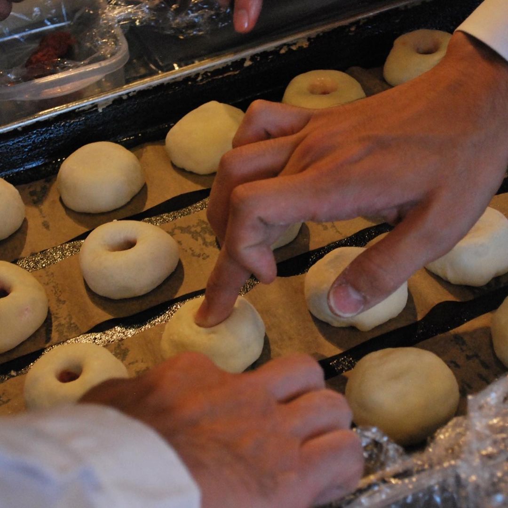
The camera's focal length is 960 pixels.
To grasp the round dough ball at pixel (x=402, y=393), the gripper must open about 2.3 in.
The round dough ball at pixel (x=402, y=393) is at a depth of 19.7 in.
